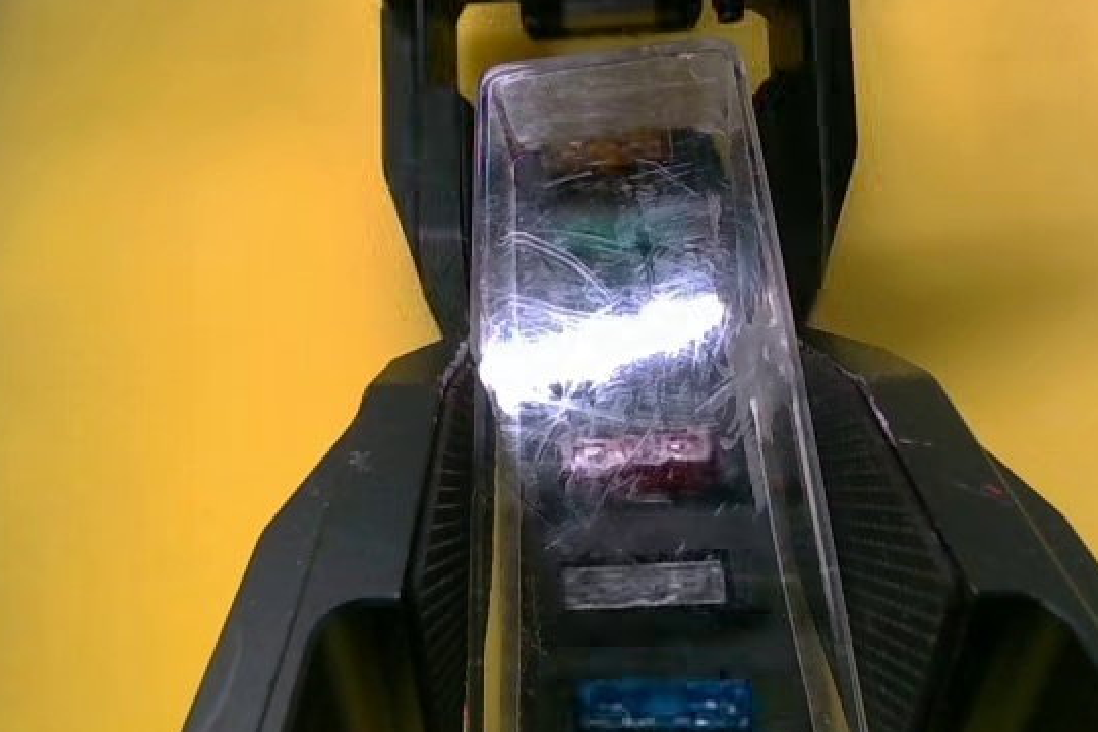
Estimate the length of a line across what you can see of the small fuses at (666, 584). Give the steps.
Physical size ≈ 1.6 cm
Endpoints: (562, 589), (724, 582)
Size in pixels = sqrt((724 - 562)^2 + (589 - 582)^2) = 162 px
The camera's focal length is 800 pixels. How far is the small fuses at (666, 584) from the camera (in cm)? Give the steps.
Distance = focal length * physical size / size in pixels = 800 * 1.6 / 162 = 7.9 cm
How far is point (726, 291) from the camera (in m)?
0.095
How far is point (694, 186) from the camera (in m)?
0.103
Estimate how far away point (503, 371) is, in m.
0.093
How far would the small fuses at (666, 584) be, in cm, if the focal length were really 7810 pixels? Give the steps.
Distance = focal length * physical size / size in pixels = 7810 * 1.6 / 162 = 77.1 cm
